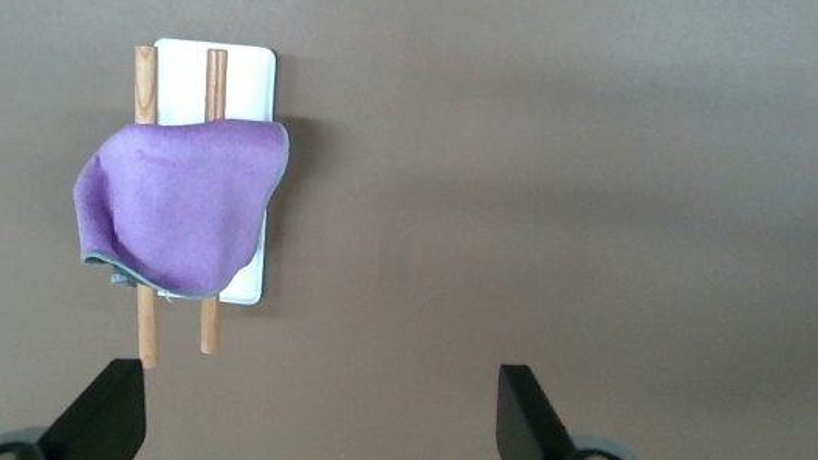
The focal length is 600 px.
0.096 m of clearance, enough for the towel? True or false? Answer: False
depth check: the towel vs the white base plate, which is farther
Answer in a sentence. Answer: Comparing the white base plate and the towel, the more distant object is the white base plate.
What's the as-the-crow-flies distance from the towel at pixel (172, 199) to the white base plate at pixel (182, 59), in metres? Answer in a sentence. Answer: Between the towel at pixel (172, 199) and the white base plate at pixel (182, 59), the distance is 0.156 m.
